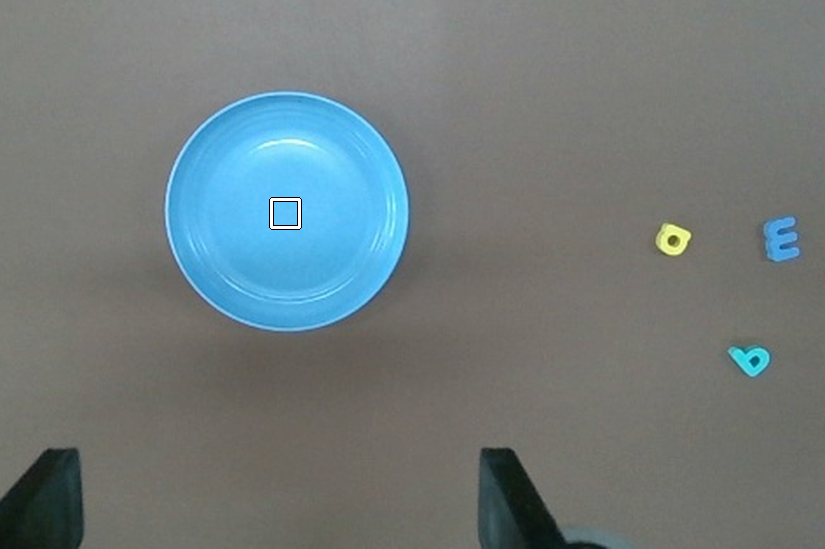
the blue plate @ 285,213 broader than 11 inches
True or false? False
